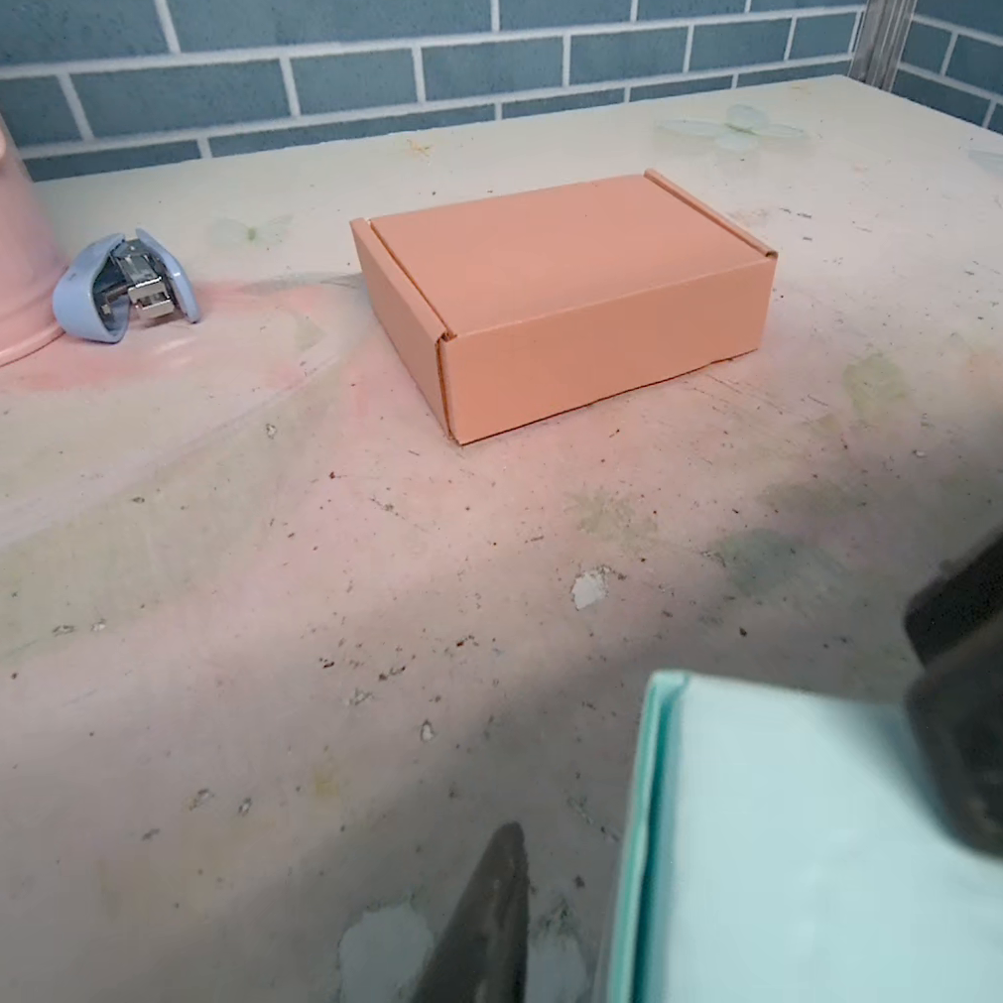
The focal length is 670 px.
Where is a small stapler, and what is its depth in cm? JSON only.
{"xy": [125, 273], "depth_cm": 29.0}
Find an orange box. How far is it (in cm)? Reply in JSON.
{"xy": [549, 298], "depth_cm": 24.8}
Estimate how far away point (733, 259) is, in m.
0.280
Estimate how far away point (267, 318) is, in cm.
30.9
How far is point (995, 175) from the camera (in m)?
0.502
